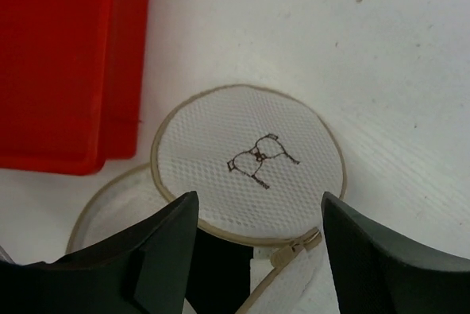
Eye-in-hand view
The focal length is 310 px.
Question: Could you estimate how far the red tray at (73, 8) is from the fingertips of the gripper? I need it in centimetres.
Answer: 39.1 cm

